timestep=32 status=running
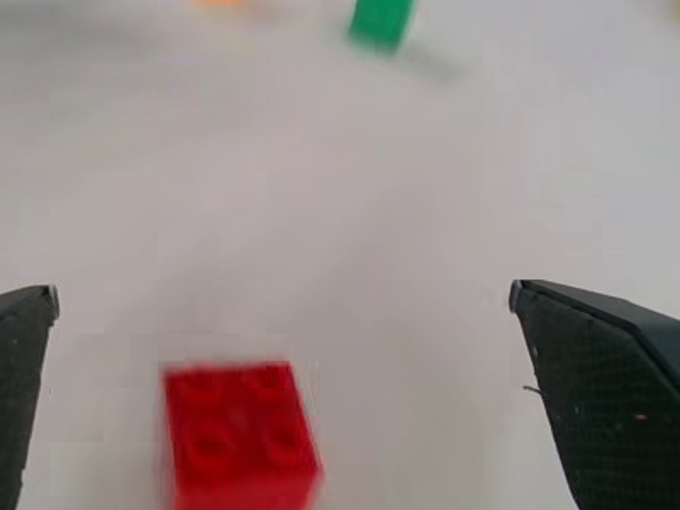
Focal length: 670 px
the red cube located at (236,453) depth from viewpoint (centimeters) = 14
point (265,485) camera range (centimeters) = 14
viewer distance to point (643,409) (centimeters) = 8
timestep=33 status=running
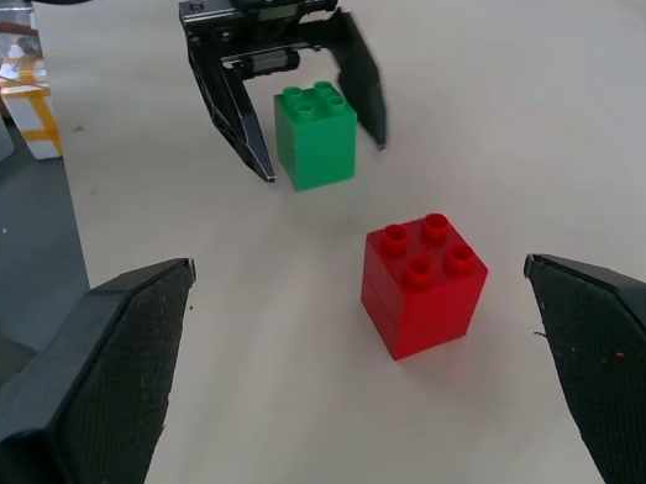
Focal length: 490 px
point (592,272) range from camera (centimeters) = 8
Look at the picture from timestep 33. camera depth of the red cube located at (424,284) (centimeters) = 15
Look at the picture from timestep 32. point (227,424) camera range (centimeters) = 14
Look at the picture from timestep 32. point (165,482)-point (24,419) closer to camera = point (24,419)
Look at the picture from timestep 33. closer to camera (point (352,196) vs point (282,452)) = point (282,452)
